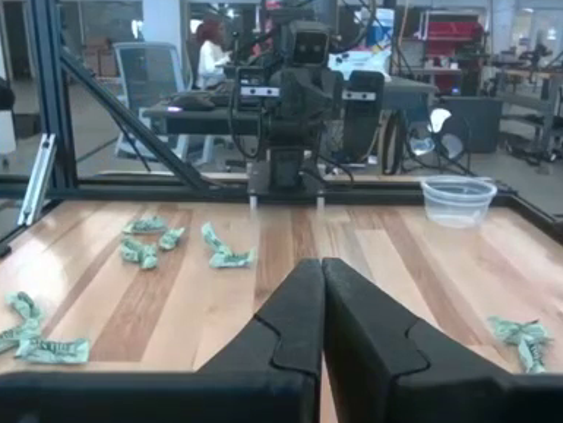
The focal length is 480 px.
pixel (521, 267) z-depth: 0.57 m
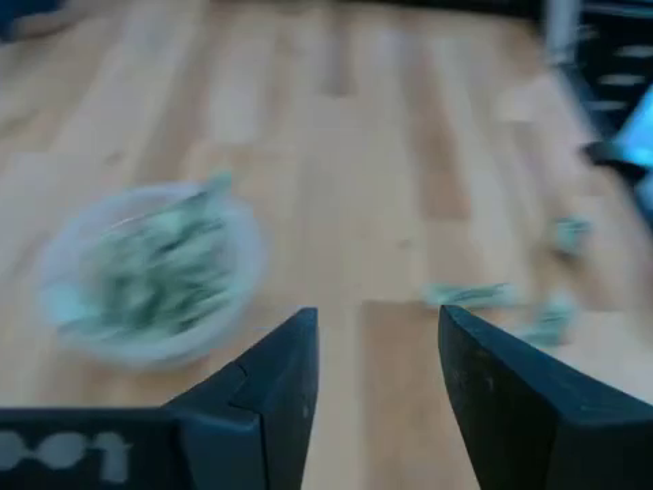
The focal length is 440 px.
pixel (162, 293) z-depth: 0.22 m
